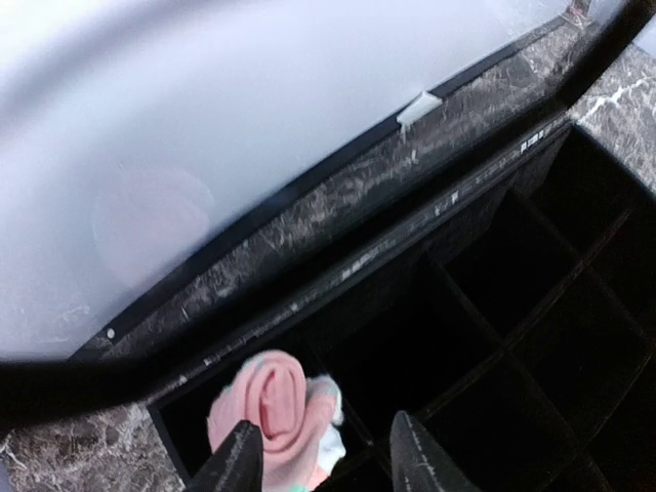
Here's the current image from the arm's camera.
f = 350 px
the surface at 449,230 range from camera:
19.8 centimeters
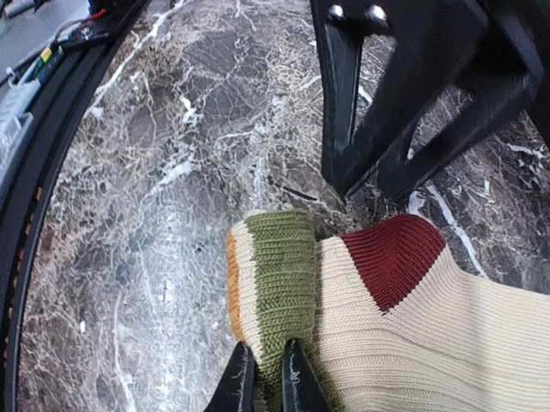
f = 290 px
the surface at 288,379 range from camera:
6.9 centimeters
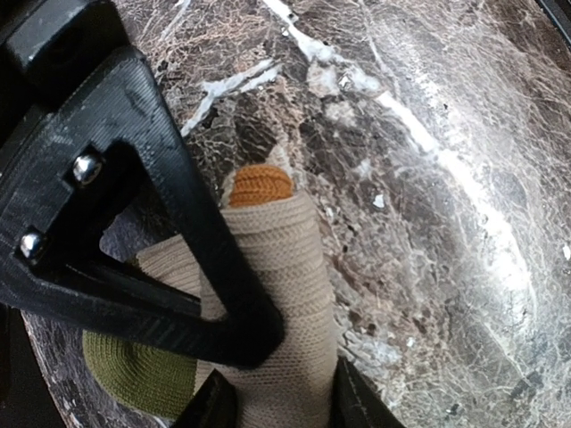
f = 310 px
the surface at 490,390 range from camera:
7.8 centimeters
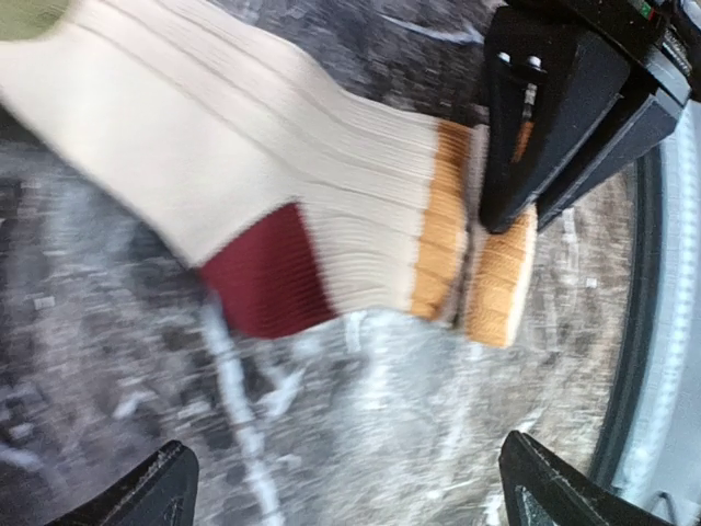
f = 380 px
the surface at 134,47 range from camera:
10.0 centimeters
